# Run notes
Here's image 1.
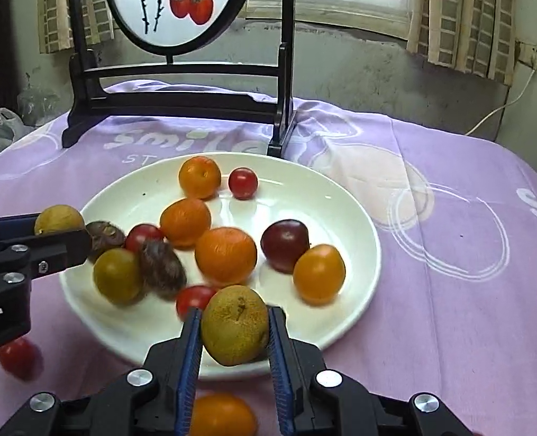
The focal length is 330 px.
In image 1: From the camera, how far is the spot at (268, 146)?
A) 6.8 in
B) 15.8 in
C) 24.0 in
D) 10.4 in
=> B
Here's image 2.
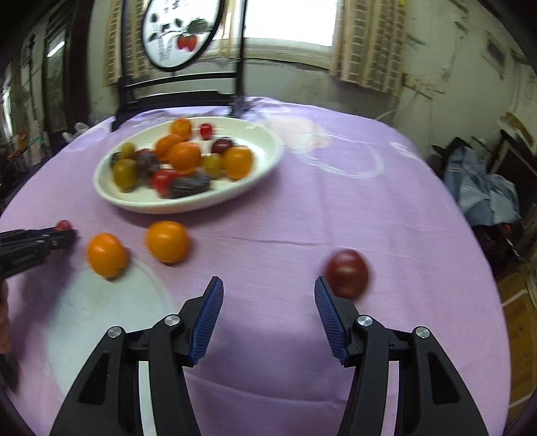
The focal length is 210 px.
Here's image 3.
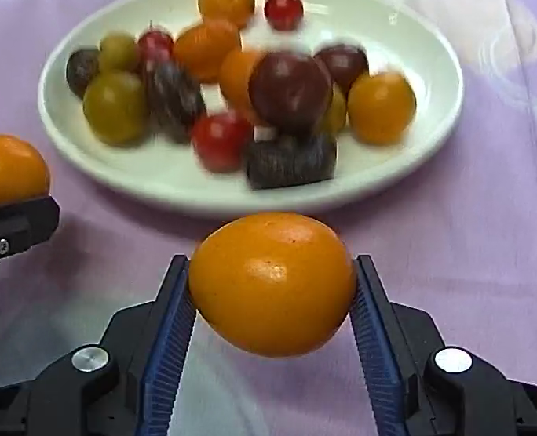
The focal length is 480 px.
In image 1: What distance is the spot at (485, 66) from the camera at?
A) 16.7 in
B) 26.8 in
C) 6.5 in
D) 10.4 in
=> B
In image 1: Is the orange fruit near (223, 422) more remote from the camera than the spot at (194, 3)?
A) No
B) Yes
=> A
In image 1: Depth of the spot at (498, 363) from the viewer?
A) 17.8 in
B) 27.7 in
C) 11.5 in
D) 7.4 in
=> D
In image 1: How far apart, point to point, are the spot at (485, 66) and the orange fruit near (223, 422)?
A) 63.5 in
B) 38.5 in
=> B
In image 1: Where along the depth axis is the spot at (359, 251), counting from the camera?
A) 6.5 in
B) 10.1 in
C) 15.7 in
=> B
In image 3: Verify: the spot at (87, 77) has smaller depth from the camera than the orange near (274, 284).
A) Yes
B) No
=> B
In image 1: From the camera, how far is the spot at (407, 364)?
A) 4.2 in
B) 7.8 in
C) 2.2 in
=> B
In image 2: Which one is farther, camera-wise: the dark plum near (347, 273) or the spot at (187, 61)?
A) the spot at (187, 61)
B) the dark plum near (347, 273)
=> A
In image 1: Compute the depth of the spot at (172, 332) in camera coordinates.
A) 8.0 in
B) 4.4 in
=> A
